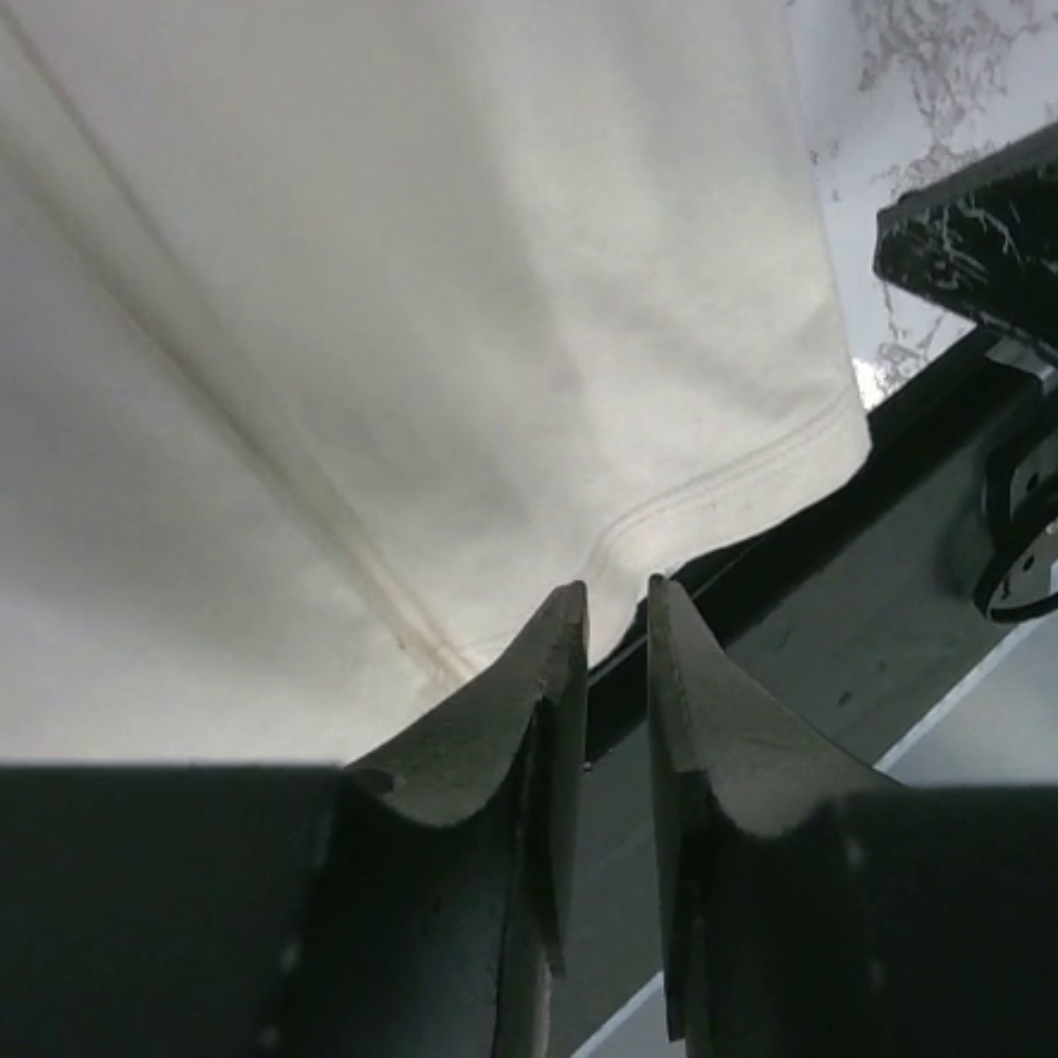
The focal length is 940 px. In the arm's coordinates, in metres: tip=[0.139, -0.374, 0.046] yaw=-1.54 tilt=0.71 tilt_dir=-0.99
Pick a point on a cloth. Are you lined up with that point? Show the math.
Cloth: pixel (340, 283)
Where the gripper would land, going straight down: (508, 519)
Error right in the image ~ -0.024 m
Error up in the image ~ 0.049 m
Image right, in the arm's axes = (cos(yaw), sin(yaw)) = (cos(-1.54), sin(-1.54)) = (0.031, -1.000)
Image up, in the arm's axes = (-sin(yaw), cos(yaw)) = (1.000, 0.031)
Move = error right * image right + error up * image up = -0.024 * (0.031, -1.000) + 0.049 * (1.000, 0.031) = (0.048, 0.026) m
Goal = tip + move = (0.139, -0.374) + (0.048, 0.026) = (0.187, -0.348) m
Length of the move = sqrt(0.048**2 + 0.026**2) = 0.055 m
Lined up (within 0.02 m)? 0.055 >= 0.02, so no
